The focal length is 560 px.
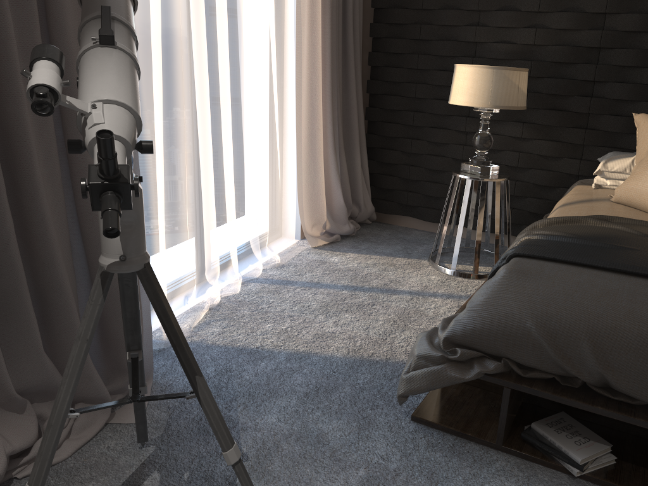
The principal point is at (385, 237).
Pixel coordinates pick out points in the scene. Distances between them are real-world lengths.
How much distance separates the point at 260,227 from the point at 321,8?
4.61 ft

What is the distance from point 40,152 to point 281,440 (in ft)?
3.74

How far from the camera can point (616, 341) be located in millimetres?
1650

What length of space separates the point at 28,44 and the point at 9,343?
84cm

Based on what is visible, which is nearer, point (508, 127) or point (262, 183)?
point (262, 183)

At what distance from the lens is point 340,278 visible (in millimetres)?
3247

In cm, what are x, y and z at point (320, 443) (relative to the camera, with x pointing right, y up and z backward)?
(-21, -67, -182)

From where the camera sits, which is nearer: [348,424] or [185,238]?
[348,424]

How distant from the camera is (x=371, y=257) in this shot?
364 centimetres

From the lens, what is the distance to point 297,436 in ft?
6.06

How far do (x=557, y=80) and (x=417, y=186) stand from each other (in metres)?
1.23

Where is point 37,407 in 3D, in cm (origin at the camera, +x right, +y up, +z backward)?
(-107, -52, -171)

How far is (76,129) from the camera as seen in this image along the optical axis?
1.66m

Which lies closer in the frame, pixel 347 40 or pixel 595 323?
pixel 595 323

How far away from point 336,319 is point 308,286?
17.6 inches

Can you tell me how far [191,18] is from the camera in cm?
231

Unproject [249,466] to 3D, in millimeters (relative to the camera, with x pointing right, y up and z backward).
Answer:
(-414, -697, -1698)

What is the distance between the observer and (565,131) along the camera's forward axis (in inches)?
144

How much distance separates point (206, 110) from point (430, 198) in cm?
209

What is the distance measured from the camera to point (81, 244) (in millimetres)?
1824

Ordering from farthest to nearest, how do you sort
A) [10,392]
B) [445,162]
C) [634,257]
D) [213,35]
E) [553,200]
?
[445,162] → [553,200] → [213,35] → [634,257] → [10,392]

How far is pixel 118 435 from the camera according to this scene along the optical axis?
1792 mm

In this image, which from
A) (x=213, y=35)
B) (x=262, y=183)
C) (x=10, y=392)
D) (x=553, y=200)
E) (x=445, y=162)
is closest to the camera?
(x=10, y=392)
